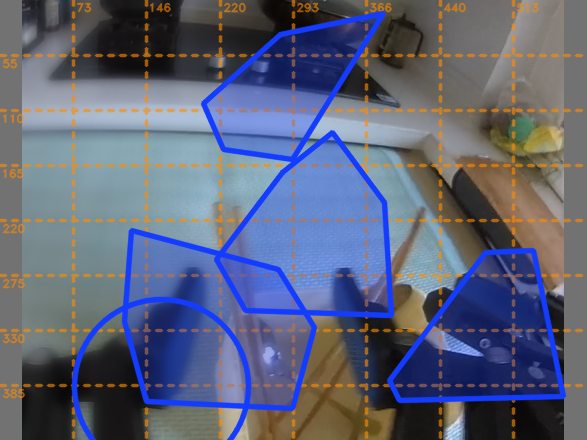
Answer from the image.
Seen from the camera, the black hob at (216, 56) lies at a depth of 21.7 inches.
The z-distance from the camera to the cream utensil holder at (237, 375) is 6.8 inches.
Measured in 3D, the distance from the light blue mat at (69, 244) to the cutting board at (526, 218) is 28.0 inches.
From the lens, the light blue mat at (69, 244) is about 12.4 inches away.
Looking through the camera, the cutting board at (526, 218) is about 19.0 inches away.
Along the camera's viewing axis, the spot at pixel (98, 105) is 16.4 inches out.
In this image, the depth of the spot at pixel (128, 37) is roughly 21.4 inches.
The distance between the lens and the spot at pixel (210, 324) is 12.4 inches.
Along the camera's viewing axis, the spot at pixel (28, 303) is 9.8 inches out.
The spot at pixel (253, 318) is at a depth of 8.1 inches.
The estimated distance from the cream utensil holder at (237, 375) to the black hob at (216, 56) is 22.3 inches.
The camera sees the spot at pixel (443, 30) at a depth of 31.5 inches.
